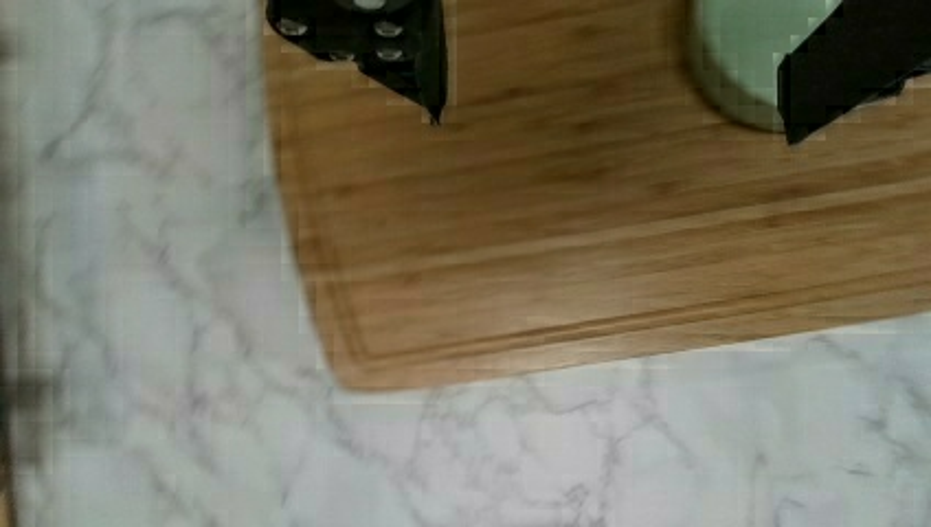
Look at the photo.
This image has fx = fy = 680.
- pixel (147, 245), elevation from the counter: 0 cm
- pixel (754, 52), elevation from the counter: 6 cm
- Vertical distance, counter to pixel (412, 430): 0 cm
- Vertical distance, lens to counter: 41 cm
